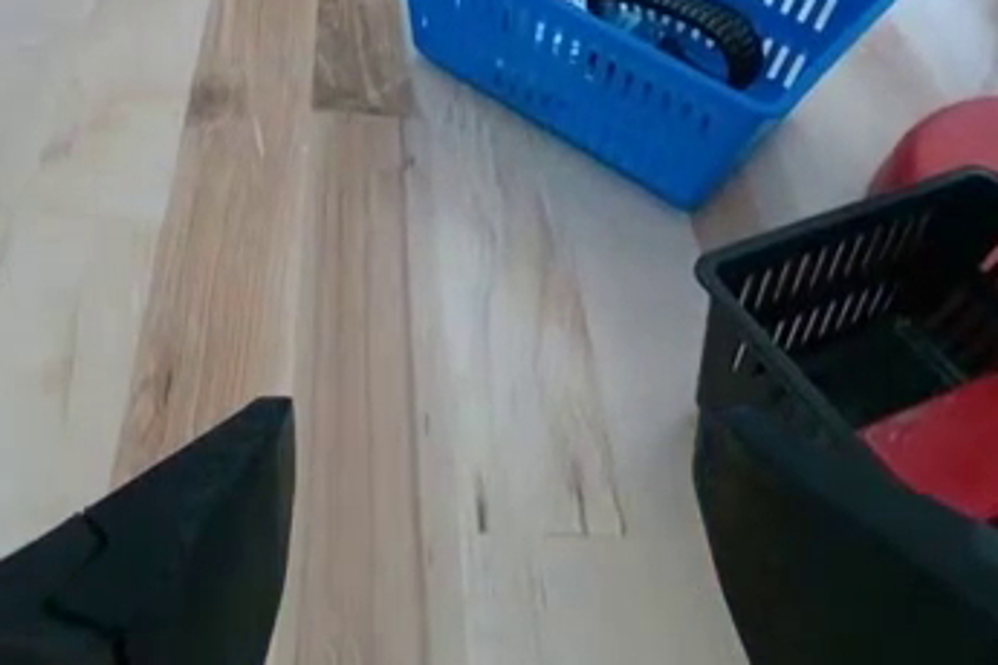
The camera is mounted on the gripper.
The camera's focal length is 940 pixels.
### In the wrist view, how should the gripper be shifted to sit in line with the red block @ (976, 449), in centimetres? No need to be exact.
Slide 14 centimeters to the right and 7 centimeters down.

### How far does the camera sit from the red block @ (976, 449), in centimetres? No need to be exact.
It's 25 centimeters away.

